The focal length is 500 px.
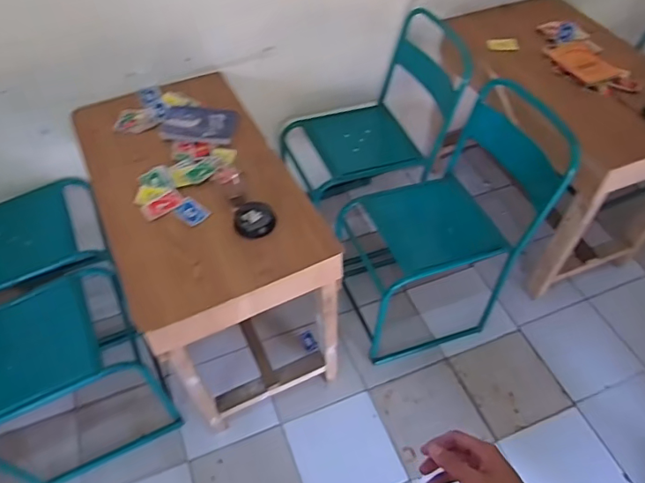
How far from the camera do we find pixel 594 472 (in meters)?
1.473

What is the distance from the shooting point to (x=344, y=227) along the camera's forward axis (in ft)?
5.168

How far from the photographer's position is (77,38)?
1.525 meters

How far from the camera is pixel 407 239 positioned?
172.5cm

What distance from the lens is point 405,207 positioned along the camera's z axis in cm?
174.1

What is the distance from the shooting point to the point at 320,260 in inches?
44.06

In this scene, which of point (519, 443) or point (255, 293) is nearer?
point (255, 293)

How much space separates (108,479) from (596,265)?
1793 millimetres

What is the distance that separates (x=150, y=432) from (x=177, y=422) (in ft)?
0.317

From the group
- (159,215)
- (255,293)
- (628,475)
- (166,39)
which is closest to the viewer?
(255,293)

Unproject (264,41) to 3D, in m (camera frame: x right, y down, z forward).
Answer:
(-0.202, -0.699, 1.766)

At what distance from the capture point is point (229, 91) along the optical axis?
4.801 feet

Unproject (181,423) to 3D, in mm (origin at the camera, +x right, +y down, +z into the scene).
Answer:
(-445, 576, 1599)

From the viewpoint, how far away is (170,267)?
1.088 metres

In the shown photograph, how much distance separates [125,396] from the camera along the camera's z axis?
166.5cm

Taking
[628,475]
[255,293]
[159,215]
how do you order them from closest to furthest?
[255,293] → [159,215] → [628,475]

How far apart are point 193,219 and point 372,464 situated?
2.954 feet

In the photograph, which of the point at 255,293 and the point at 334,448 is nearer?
the point at 255,293

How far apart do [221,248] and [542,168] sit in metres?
0.891

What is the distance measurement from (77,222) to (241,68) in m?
0.769

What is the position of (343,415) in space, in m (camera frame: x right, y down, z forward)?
(0.065, 0.549, 1.591)

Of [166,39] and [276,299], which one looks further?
[166,39]

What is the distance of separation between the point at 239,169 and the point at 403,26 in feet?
2.702
